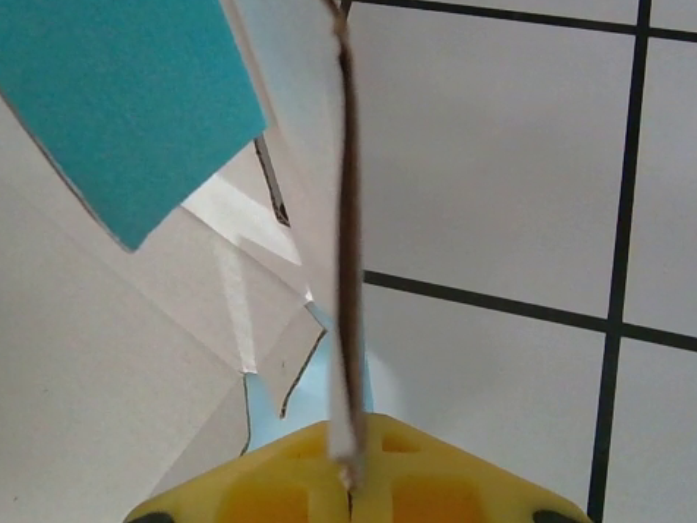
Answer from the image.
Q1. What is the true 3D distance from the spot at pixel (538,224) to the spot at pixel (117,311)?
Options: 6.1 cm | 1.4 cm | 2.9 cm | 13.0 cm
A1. 13.0 cm

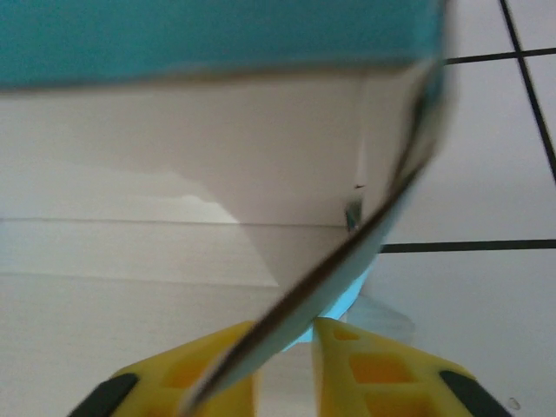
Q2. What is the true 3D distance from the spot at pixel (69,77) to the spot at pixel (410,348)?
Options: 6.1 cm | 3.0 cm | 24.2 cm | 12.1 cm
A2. 24.2 cm

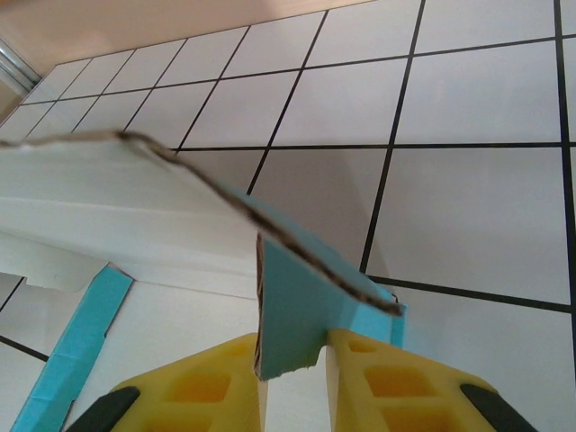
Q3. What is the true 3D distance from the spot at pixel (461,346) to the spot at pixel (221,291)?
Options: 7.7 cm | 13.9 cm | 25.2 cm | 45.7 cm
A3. 13.9 cm

